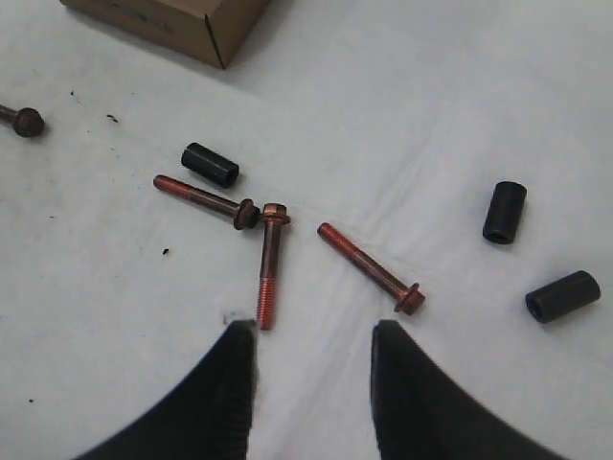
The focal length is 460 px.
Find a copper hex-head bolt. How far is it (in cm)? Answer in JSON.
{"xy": [275, 218], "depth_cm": 28.0}
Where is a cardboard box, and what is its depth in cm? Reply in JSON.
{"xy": [207, 31], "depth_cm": 30.2}
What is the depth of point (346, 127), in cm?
31.0
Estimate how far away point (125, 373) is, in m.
0.27
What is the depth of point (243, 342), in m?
0.09
